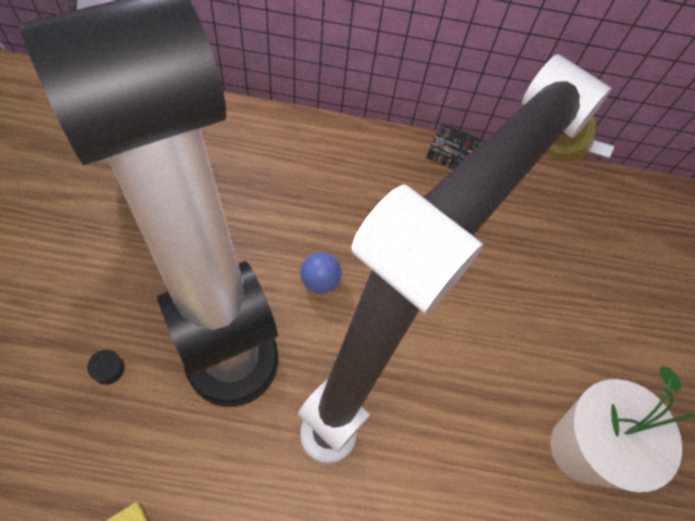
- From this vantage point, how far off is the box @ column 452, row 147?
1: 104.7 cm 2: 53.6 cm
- 1: 104.7 cm
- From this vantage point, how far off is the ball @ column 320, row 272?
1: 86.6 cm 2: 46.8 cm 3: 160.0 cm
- 1: 86.6 cm
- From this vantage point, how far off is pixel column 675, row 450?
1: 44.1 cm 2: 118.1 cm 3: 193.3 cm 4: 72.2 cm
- 4: 72.2 cm
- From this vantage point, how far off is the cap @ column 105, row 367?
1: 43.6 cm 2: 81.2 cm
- 2: 81.2 cm
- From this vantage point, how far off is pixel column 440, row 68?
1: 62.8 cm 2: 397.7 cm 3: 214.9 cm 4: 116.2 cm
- 4: 116.2 cm
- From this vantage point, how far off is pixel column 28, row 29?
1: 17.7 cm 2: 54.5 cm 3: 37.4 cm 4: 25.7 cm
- 3: 37.4 cm
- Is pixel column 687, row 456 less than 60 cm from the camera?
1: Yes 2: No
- 2: No
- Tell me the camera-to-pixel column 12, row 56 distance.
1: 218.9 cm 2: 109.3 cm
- 2: 109.3 cm
